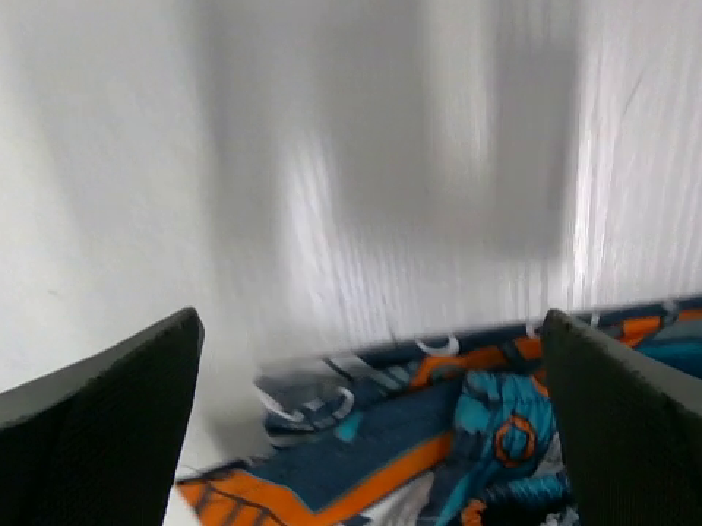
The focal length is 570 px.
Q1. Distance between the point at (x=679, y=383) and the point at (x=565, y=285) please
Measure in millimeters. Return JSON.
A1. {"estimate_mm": 86}

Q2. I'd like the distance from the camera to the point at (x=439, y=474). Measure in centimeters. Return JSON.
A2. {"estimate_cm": 17.8}

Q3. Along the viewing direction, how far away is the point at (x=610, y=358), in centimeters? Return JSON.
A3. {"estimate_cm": 10.1}

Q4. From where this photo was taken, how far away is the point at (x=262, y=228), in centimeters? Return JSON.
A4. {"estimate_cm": 18.3}

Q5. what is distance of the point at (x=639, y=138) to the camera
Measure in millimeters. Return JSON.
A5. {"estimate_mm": 153}

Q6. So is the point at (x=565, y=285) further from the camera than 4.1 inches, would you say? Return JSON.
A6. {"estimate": true}

